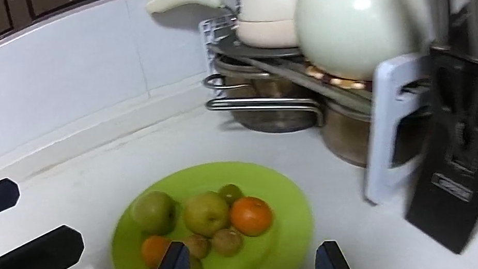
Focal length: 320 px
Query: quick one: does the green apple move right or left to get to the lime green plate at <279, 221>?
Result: right
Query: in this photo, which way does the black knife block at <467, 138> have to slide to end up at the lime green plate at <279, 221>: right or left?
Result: left
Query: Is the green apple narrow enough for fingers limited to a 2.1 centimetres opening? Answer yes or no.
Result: no
